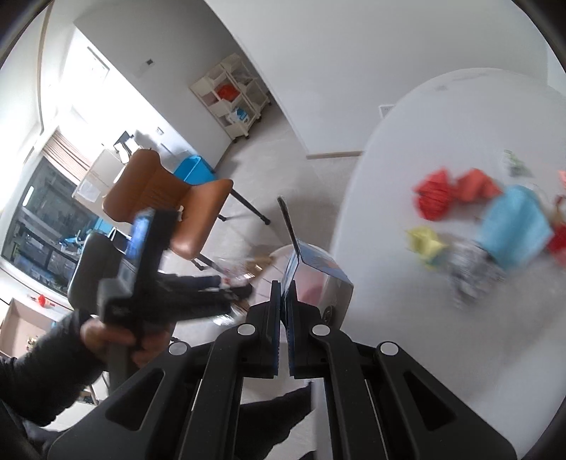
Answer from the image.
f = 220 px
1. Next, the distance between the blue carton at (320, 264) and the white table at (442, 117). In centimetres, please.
39.1 cm
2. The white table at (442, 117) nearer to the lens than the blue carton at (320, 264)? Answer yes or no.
no
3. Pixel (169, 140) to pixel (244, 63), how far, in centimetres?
134.0 cm
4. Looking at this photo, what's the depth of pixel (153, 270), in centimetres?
16.0 cm
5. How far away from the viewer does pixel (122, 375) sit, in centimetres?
13.7 cm
